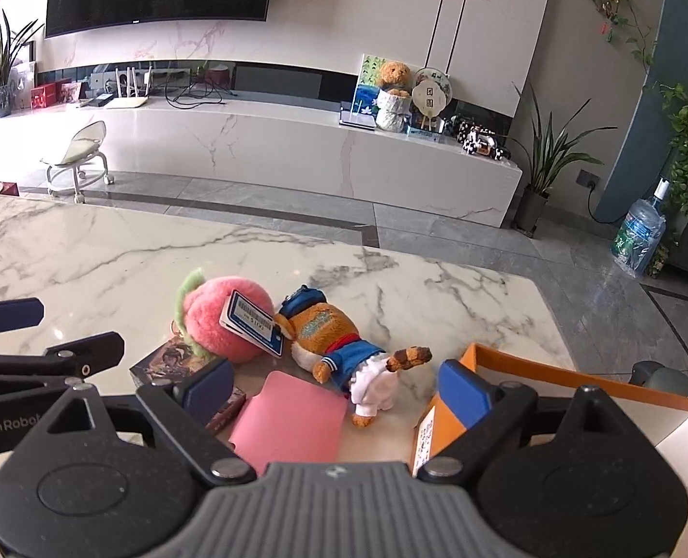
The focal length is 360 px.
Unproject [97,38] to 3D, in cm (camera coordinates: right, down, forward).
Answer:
(-121.2, -119.0, 117.5)

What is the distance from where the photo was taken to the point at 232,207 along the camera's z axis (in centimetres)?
130.6

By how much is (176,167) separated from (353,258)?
127.1cm

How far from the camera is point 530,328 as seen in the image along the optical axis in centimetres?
42.8

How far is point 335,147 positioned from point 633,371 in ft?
4.090

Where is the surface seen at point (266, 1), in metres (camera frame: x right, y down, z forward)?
(-0.298, -1.086, 1.087)

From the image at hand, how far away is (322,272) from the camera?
1.438 feet

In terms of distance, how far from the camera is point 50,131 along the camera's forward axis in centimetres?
121.0

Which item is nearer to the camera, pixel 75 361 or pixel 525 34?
pixel 75 361

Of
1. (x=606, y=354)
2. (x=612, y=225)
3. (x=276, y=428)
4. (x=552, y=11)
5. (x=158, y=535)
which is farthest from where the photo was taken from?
(x=612, y=225)

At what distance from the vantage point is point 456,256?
132.2cm

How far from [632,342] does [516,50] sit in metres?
1.362

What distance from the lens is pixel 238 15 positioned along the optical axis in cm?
111.8

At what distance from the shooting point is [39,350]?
25.9 cm

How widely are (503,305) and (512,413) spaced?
1.355ft

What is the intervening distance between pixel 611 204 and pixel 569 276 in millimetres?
861

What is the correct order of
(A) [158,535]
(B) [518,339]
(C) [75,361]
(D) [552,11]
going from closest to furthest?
(A) [158,535] → (C) [75,361] → (B) [518,339] → (D) [552,11]

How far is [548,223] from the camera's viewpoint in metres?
1.776

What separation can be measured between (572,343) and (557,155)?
3.041 feet

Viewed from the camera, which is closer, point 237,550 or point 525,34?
point 237,550

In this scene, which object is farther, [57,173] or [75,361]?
[57,173]

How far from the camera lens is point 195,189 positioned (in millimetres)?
1365

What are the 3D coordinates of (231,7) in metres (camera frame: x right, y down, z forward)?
(-0.442, -1.082, 1.094)
